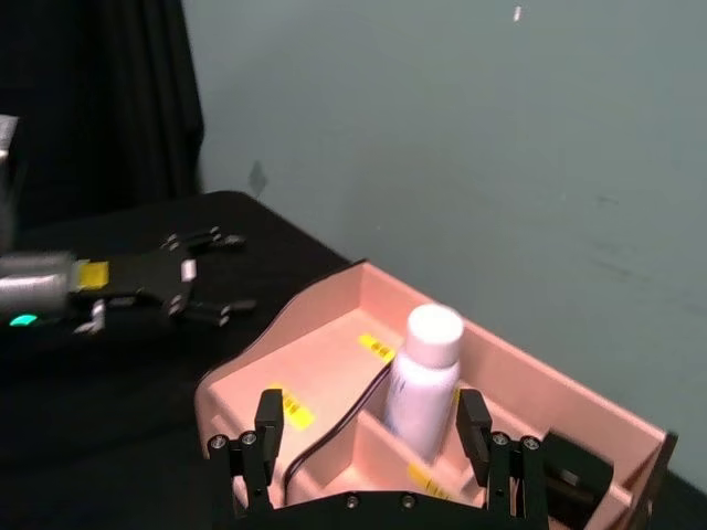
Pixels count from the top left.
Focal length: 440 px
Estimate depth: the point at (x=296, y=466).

28.0 centimeters

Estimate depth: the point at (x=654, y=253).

37.8 centimeters

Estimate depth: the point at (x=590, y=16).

36.1 centimeters

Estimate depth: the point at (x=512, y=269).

49.2 centimeters

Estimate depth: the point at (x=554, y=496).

24.4 centimeters

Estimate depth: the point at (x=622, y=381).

43.4 centimeters

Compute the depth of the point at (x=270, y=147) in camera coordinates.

80.0 centimeters

